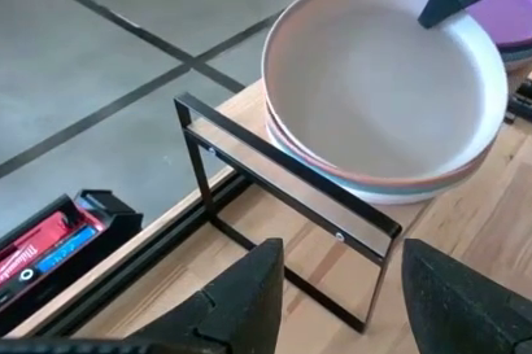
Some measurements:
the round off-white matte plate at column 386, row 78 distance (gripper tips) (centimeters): 26.1
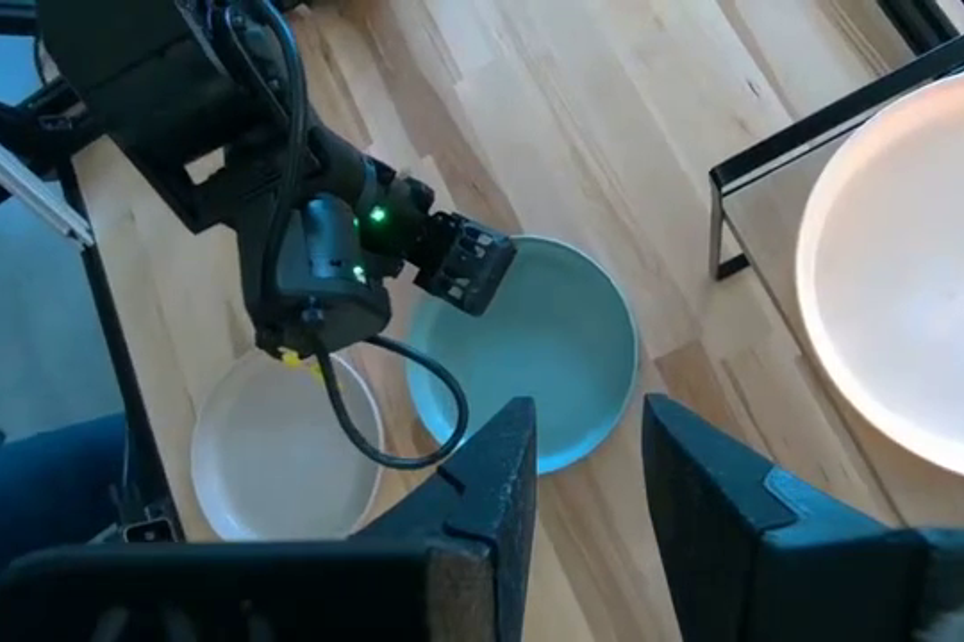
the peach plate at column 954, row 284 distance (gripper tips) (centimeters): 25.0
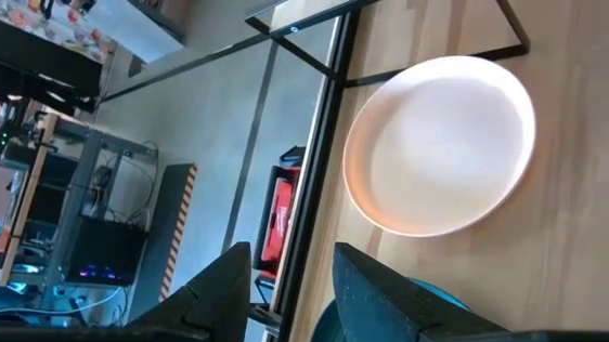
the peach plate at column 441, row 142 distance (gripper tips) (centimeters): 31.0
